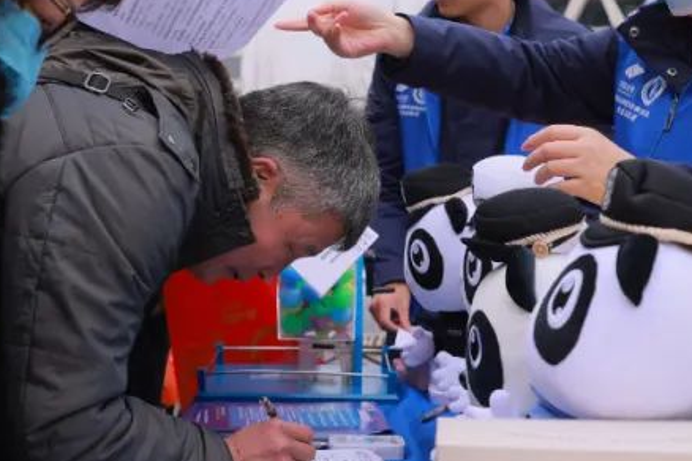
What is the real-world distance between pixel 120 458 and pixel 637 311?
639mm

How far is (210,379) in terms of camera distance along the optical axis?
7.30ft

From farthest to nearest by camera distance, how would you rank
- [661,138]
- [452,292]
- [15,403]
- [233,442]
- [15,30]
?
[452,292], [661,138], [233,442], [15,403], [15,30]

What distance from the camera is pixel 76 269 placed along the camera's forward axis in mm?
1324

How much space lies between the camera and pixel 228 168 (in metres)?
1.62

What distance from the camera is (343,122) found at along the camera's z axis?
179 cm

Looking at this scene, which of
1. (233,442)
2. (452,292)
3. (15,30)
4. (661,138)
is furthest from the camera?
(452,292)

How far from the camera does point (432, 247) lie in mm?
2241

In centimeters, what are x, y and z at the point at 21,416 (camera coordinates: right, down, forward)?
(-38, 22, 133)

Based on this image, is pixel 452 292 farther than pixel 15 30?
Yes

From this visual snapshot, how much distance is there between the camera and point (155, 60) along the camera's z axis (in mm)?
1566

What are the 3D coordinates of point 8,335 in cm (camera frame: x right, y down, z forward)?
(-39, 12, 132)

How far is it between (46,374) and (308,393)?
92 cm

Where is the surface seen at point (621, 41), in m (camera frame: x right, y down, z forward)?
(0.52, -0.35, 2.16)

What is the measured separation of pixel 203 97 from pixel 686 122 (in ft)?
2.48

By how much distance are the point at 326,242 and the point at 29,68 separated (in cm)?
76

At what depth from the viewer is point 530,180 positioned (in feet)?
6.84

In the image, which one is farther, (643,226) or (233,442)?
(233,442)

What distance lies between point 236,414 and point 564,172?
78 cm

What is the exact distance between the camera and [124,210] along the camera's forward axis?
1.37m

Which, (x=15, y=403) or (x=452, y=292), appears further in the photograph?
(x=452, y=292)

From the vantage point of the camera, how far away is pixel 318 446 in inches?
72.4

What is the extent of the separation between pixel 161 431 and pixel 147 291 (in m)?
0.19
